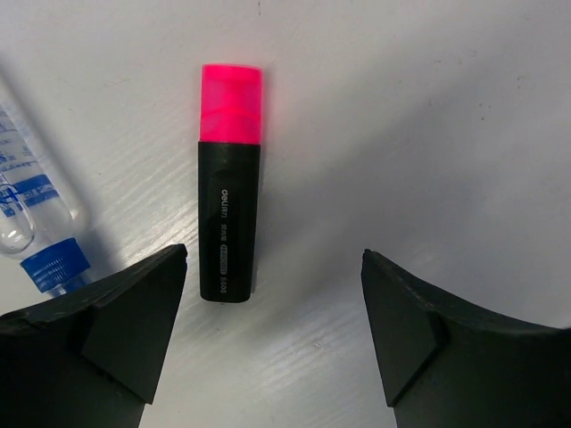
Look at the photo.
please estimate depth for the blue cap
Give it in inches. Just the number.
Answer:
5.9
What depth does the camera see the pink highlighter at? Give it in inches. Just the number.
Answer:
5.7
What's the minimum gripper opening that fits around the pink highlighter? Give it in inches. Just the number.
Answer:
1.0
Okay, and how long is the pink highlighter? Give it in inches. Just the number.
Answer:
4.1
